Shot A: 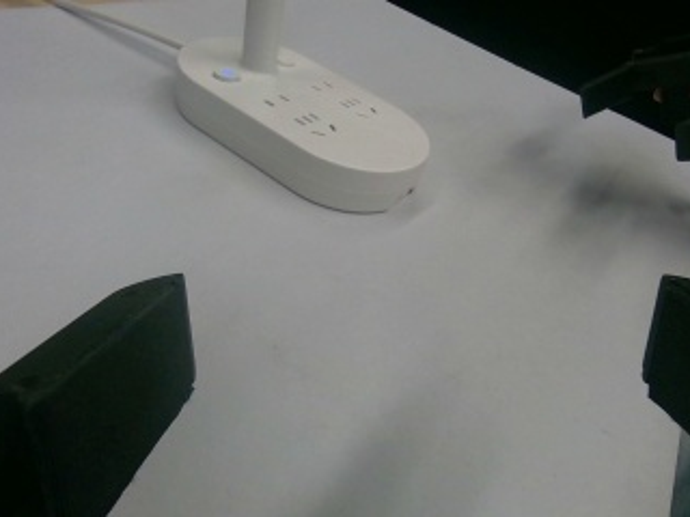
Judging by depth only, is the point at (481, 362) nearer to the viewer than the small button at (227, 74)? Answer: yes
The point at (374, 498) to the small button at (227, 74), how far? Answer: 24.8 cm
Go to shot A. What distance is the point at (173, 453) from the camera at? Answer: 16.0 cm
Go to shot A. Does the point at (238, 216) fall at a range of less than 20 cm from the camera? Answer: no
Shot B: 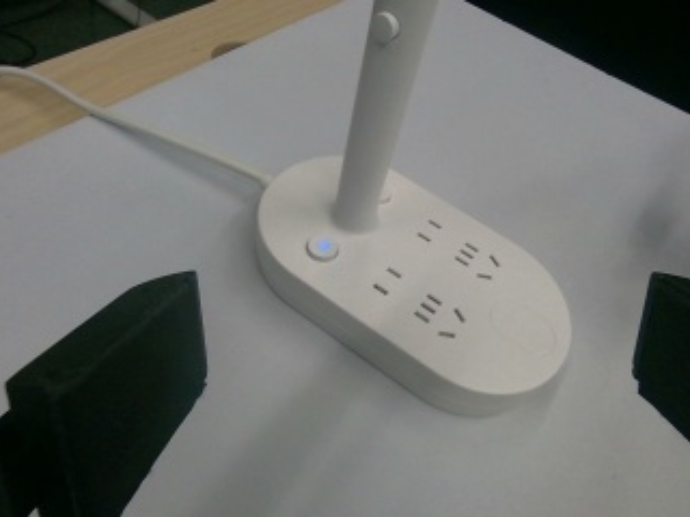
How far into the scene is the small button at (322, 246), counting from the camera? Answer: 23.7 cm
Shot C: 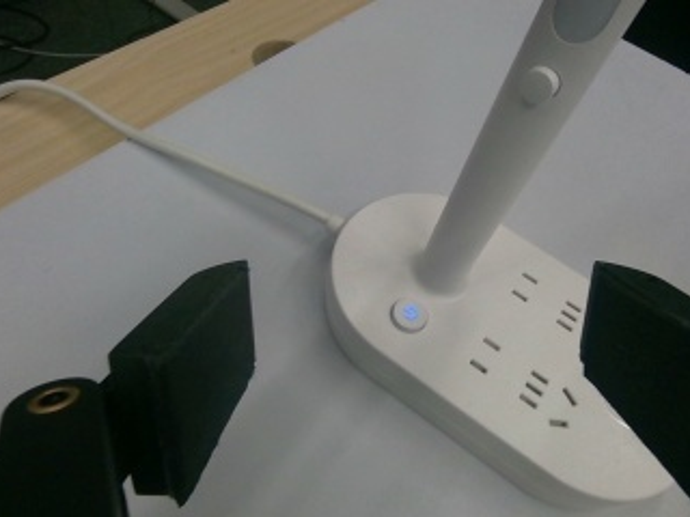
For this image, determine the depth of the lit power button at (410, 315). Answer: 20.0 cm
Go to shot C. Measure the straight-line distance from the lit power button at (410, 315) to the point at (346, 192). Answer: 10.4 cm
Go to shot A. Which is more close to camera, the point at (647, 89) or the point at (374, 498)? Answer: the point at (374, 498)
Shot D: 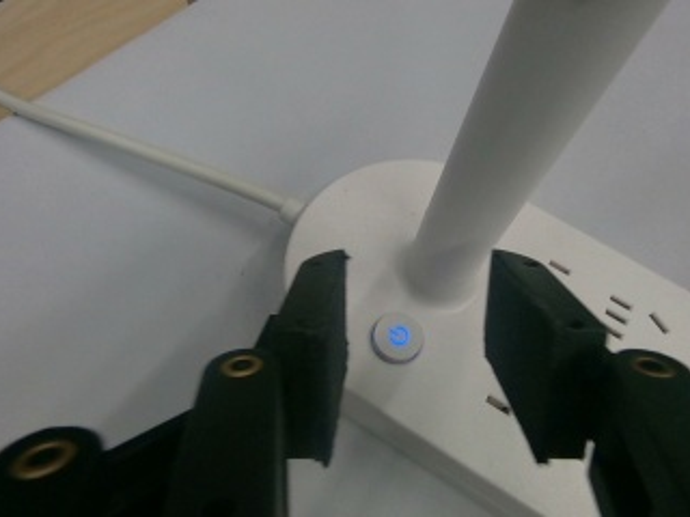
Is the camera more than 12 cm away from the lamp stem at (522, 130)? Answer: no
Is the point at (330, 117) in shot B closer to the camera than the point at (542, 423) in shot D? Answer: no
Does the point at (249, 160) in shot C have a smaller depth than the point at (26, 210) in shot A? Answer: no
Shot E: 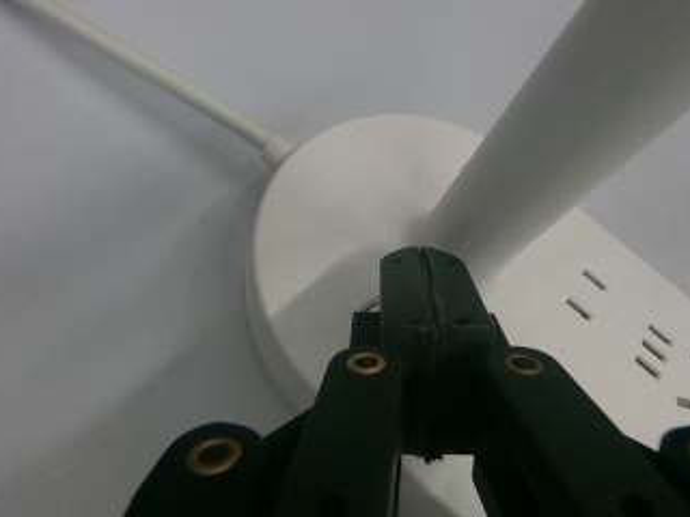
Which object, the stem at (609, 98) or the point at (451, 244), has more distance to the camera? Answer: the point at (451, 244)
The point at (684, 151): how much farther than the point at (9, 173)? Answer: 9.0 cm
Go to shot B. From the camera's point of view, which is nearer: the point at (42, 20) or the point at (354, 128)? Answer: the point at (354, 128)
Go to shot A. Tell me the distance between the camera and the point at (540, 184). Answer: 35.6 cm
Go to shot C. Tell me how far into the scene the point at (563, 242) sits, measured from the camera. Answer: 27.8 cm
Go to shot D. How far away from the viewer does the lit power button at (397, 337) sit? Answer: 14.2 cm
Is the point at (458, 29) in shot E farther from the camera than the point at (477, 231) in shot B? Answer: no
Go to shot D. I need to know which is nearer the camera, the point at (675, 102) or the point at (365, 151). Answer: the point at (365, 151)
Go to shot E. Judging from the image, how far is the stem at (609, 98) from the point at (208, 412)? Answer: 11.0 cm
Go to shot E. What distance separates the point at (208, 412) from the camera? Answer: 12.0 cm
